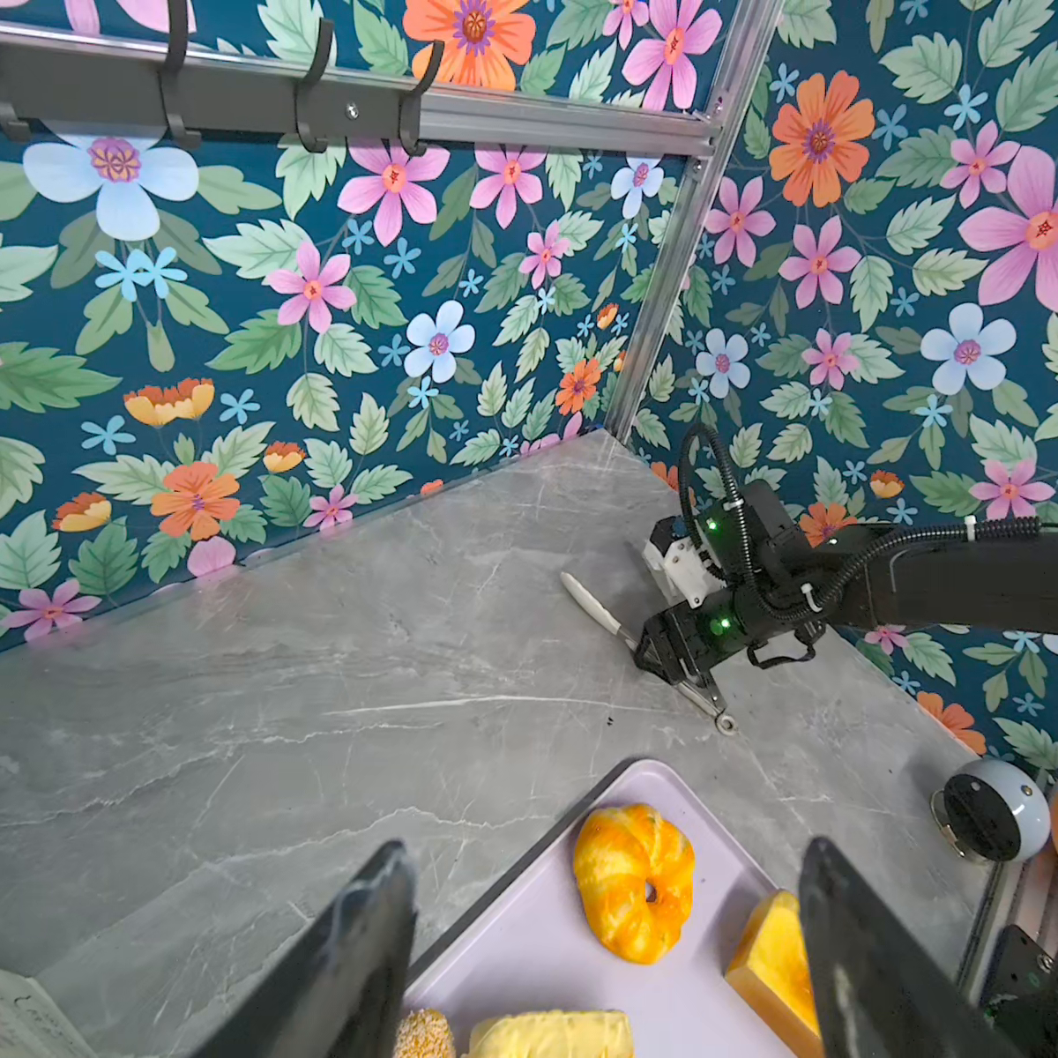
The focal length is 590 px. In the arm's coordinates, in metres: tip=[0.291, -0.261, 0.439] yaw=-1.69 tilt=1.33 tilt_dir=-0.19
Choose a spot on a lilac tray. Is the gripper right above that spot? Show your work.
Lilac tray: at (518, 960)
Going straight down, the gripper lands: below the image
Gap right in the image ≈ 0.049 m
Gap up in the image ≈ 0.102 m
Image right, in the arm's axes = (cos(yaw), sin(yaw)) = (cos(-1.69), sin(-1.69)) = (-0.119, -0.993)
Image up, in the arm's axes = (-sin(yaw), cos(yaw)) = (0.993, -0.119)
Move = gap right × image right + gap up × image up = 0.049 × (-0.119, -0.993) + 0.102 × (0.993, -0.119) = (0.095, -0.061) m
Target = tip + move = (0.291, -0.261) + (0.095, -0.061) = (0.386, -0.322) m
Distance to move = √(0.095² + (-0.061)²) = 0.113 m
Lined up (within 0.02 m)? 0.113 ≥ 0.02, so no
